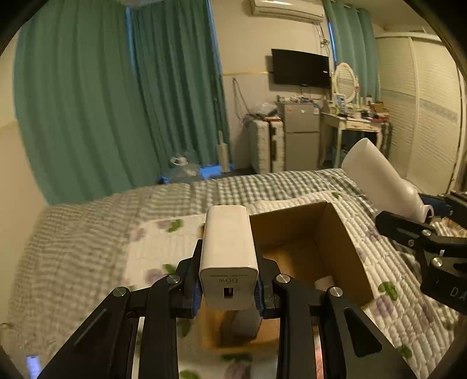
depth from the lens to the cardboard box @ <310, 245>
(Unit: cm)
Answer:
Looks like 33 centimetres.
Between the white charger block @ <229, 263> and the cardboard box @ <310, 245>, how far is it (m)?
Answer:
Estimated: 0.31 metres.
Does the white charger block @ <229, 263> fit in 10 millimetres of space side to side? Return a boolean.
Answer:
false
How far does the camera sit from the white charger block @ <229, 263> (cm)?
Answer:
Maybe 8 centimetres.
